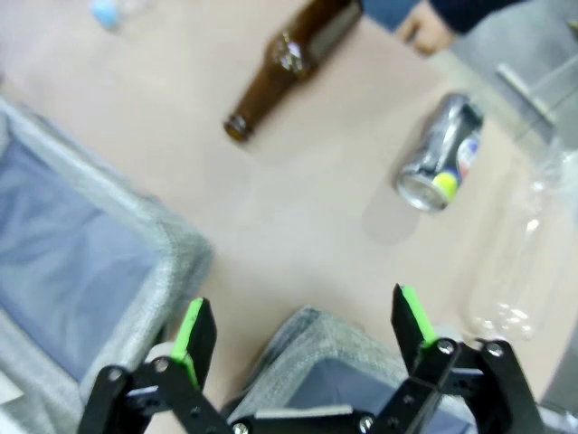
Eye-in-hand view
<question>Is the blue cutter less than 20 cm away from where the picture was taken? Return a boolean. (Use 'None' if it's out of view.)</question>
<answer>None</answer>
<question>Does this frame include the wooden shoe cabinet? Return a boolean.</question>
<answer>false</answer>
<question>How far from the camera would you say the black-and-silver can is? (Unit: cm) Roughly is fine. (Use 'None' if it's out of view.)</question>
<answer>26</answer>
